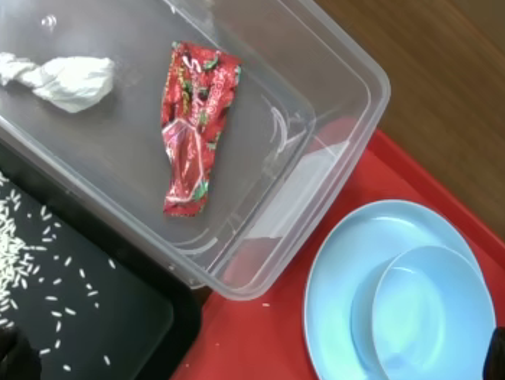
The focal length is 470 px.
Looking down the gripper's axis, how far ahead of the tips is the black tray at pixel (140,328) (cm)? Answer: 17.3 centimetres
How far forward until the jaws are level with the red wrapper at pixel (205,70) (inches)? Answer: 11.6 inches
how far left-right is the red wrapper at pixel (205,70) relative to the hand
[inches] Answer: left by 1.7 inches
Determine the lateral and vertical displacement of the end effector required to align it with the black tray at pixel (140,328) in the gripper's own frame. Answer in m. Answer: left by 0.082 metres, then down by 0.155 metres
